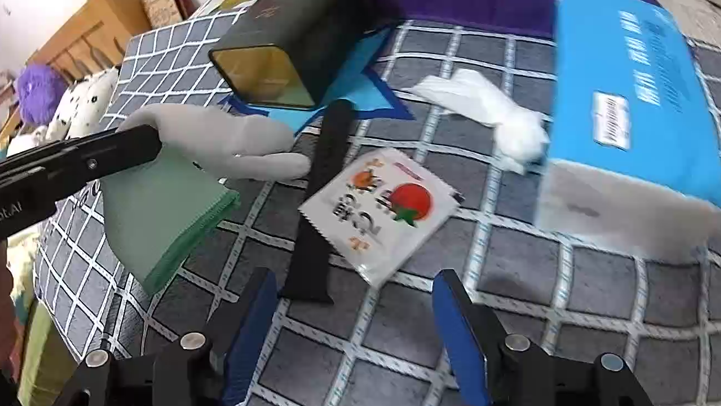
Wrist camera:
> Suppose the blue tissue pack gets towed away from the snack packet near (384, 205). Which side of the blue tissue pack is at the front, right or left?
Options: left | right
right
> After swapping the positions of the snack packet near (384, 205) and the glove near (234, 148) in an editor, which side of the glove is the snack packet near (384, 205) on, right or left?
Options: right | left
left
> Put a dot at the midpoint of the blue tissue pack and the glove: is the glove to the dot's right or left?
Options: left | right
left
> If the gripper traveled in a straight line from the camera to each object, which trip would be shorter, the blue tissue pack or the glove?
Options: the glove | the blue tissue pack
the blue tissue pack
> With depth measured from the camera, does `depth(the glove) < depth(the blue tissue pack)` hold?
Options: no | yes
no
